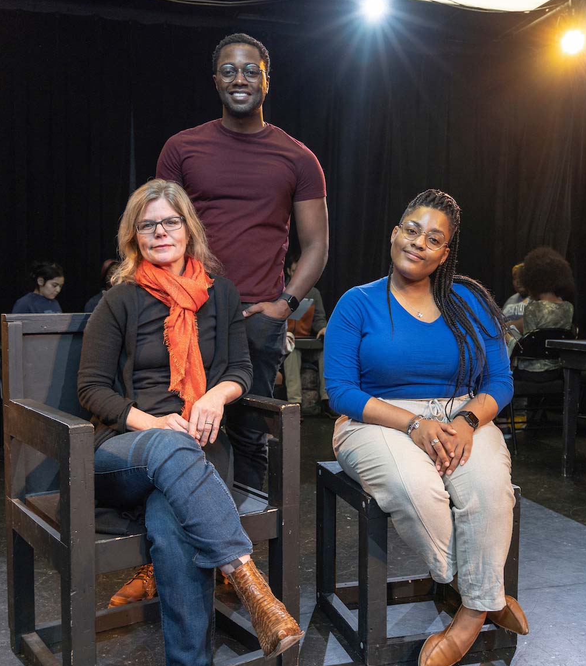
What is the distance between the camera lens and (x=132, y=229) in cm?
186

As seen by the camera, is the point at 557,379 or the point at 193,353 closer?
the point at 193,353

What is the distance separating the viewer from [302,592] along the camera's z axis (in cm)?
217

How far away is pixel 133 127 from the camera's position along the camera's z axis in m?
5.83

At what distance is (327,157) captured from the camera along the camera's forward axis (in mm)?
6333

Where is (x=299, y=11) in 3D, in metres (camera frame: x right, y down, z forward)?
(0.05, -2.75, 6.04)

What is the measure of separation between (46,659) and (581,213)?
20.1 feet

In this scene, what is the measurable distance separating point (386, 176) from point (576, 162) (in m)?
1.76

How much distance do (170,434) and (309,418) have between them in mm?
3884

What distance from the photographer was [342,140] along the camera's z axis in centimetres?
645

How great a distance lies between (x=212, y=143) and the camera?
211cm

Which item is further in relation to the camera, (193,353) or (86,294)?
(86,294)

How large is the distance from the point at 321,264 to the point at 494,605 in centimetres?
111

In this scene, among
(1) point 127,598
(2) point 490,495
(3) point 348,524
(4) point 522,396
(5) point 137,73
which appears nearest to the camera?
(2) point 490,495

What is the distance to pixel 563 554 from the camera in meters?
2.52

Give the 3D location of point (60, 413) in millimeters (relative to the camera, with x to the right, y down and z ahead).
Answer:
(-504, 174, 1531)

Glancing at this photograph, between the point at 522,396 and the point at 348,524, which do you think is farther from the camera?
the point at 522,396

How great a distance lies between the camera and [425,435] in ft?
5.67

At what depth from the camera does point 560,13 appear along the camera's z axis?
19.8ft

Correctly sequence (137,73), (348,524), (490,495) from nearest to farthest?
(490,495)
(348,524)
(137,73)

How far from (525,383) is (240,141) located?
3.07 m

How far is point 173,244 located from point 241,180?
36 centimetres

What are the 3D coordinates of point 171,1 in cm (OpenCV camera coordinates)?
(-98, -269, 573)
